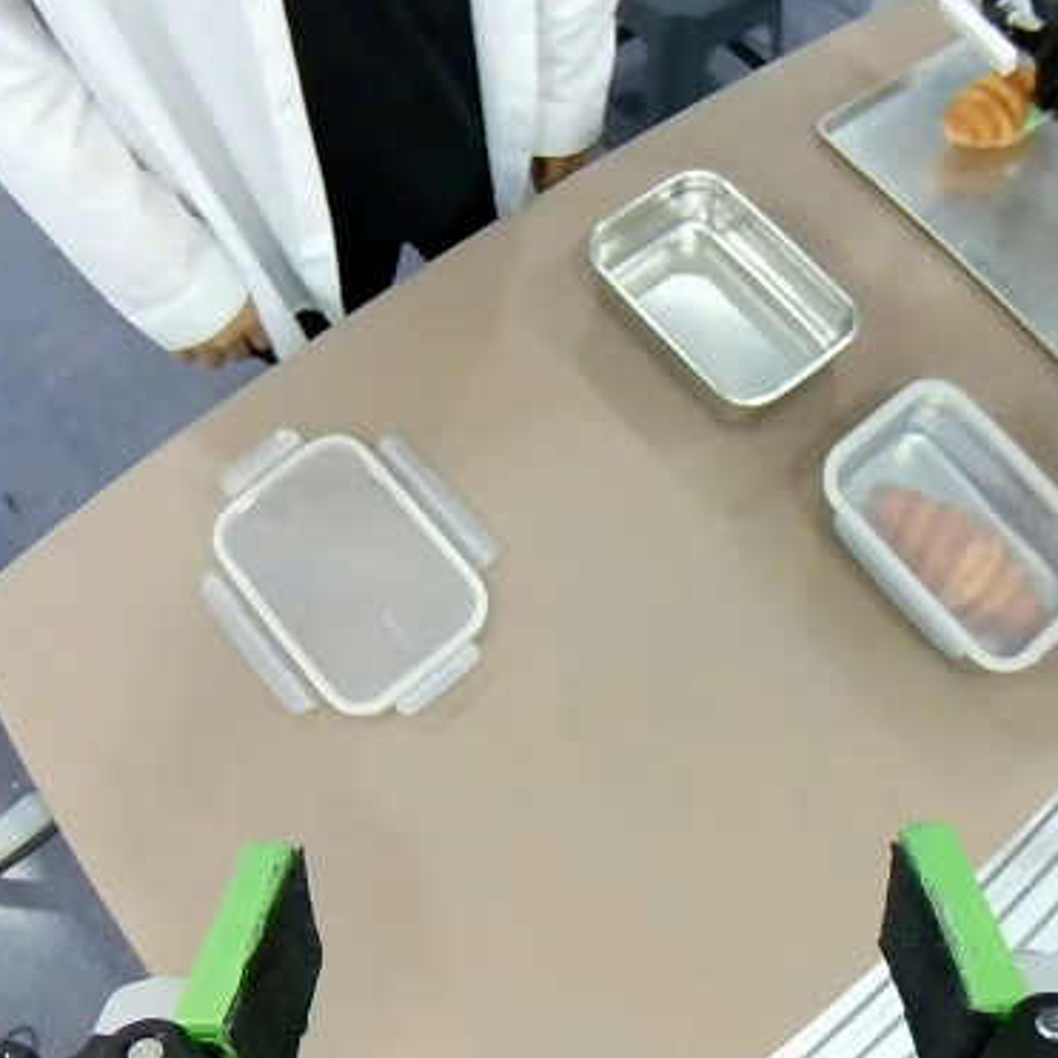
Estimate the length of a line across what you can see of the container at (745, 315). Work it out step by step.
True span ~ 18.3 cm
Opposite edges: (632, 204), (805, 377)
Span in pixels = sqrt((805 - 632)**2 + (377 - 204)**2) = 245 px
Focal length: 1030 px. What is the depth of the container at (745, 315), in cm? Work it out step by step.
Depth = focal length * true span / span in pixels = 1030 * 18.3 / 245 = 76.9 cm
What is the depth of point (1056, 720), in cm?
67.3
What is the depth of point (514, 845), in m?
0.64
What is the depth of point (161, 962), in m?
0.61
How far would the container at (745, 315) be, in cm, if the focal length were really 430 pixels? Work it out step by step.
Depth = focal length * true span / span in pixels = 430 * 18.3 / 245 = 32.1 cm
